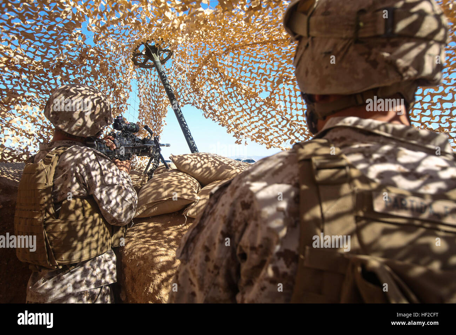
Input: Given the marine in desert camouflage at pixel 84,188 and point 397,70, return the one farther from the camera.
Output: the marine in desert camouflage at pixel 84,188
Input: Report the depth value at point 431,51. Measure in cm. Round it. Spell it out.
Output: sixty-three centimetres
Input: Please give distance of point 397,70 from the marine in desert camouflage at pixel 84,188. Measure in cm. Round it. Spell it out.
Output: one hundred eight centimetres
